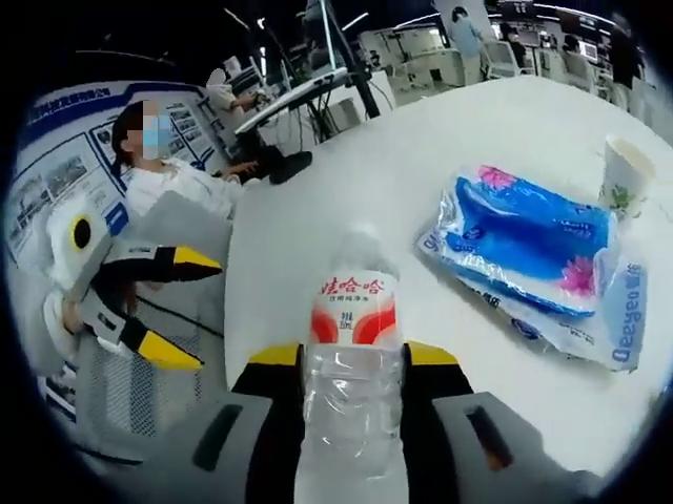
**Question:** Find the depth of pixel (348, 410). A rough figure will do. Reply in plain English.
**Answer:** As far as I can tell, pixel (348, 410) is 73mm from the camera.

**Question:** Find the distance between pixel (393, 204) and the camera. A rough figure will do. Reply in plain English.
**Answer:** Pixel (393, 204) has a depth from the camera of 240mm.

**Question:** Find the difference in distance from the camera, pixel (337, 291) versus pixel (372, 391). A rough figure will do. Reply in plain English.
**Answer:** Taking pixel (372, 391) as the reference, pixel (337, 291) is farther away by 35mm.

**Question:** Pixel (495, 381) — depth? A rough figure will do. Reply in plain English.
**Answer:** The camera is separated from pixel (495, 381) by 94mm.

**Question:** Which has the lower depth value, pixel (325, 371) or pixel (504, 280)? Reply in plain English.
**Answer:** Of pixel (504, 280) and pixel (325, 371), the one nearer the lens is pixel (325, 371).

